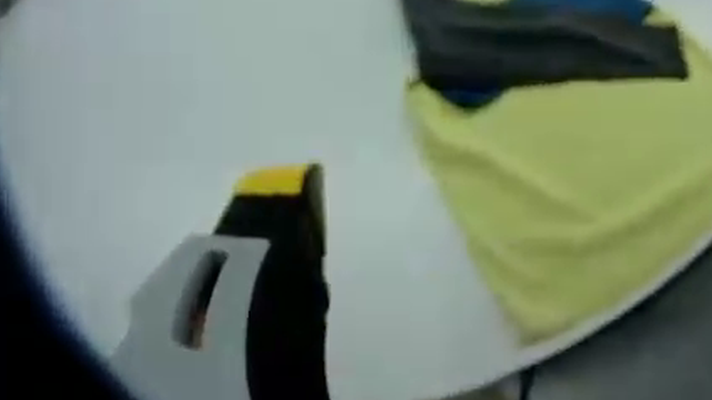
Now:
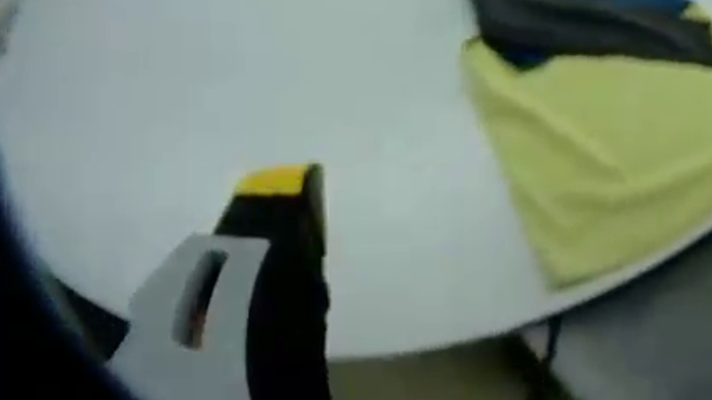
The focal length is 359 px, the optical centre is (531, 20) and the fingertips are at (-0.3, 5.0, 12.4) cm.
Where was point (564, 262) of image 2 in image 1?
[531, 315]
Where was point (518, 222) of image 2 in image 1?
[478, 277]
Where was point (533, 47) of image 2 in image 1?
[481, 82]
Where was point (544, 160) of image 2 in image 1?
[500, 206]
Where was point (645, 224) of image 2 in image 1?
[617, 265]
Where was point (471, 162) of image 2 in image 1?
[421, 217]
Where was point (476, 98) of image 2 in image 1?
[421, 145]
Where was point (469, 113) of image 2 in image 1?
[416, 161]
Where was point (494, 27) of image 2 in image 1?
[436, 65]
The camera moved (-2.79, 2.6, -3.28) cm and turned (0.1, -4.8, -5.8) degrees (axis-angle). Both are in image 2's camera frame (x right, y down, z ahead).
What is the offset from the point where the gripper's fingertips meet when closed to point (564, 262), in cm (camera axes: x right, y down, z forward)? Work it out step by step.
Same point in image 1: (531, 315)
Lens distortion: too large to triangulate
Estimated depth ≈ 21.9 cm
Right of the camera ≈ 2.4 cm
Down from the camera ≈ 17.7 cm
Offset = (right, down, depth) − fingertips = (2.4, 17.7, 21.9) − (-0.3, 5.0, 12.4) = (2.7, 12.7, 9.5) cm
Between the fingers? no
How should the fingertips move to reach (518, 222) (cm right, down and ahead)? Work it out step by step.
Same point in image 1: (478, 277)
Lens distortion: too large to triangulate
Estimated depth ≈ 23.9 cm
Right of the camera ≈ -1.0 cm
Down from the camera ≈ 15.2 cm
Offset = (right, down, depth) − fingertips = (-1.0, 15.2, 23.9) − (-0.3, 5.0, 12.4) = (-0.7, 10.2, 11.5) cm
Between the fingers? no
